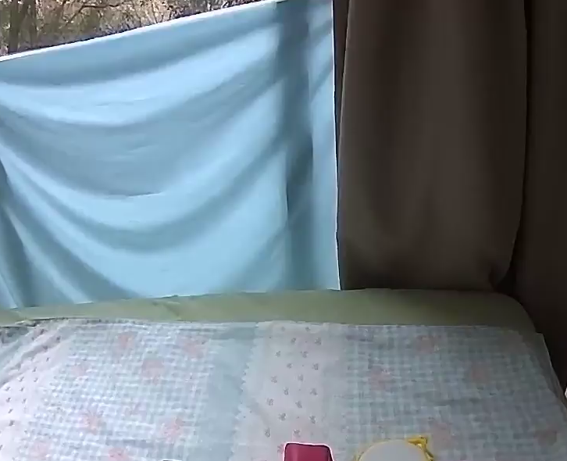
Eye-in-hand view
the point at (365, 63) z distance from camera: 82.1 centimetres
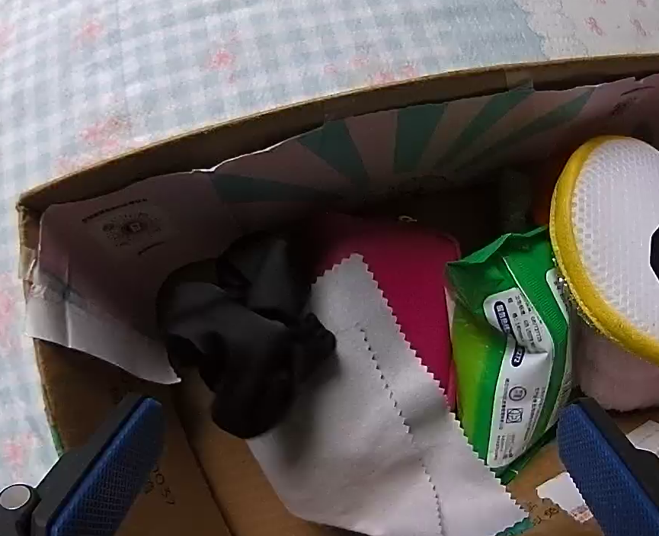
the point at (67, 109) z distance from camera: 24.2 centimetres
